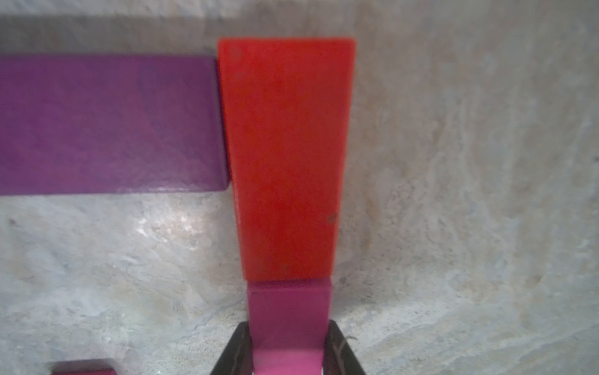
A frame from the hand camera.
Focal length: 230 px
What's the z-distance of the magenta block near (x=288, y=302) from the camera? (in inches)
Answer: 2.9 inches.
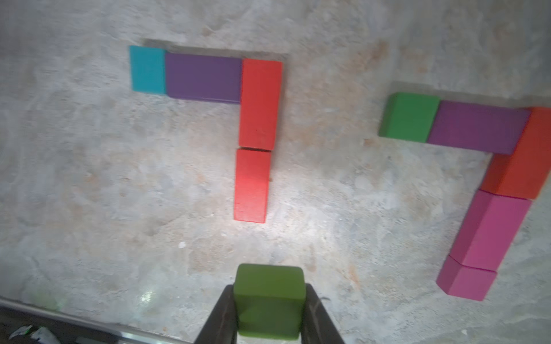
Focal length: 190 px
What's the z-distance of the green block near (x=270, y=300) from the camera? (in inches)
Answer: 3.1 inches.
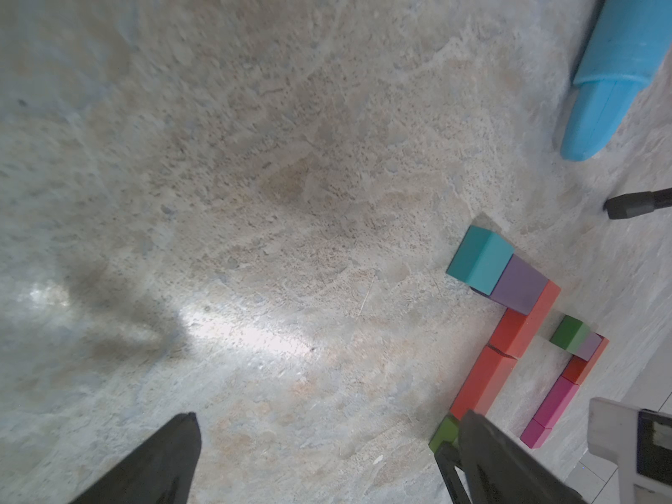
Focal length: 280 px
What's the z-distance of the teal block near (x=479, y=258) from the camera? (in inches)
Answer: 6.1 inches.
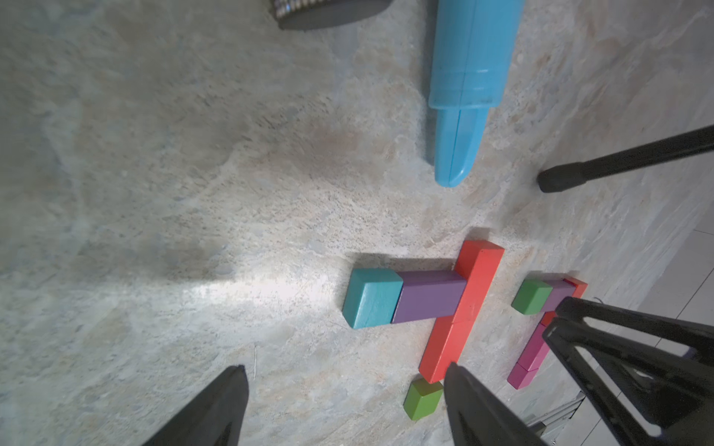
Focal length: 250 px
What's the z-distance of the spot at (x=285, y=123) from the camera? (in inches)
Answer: 4.0 inches.
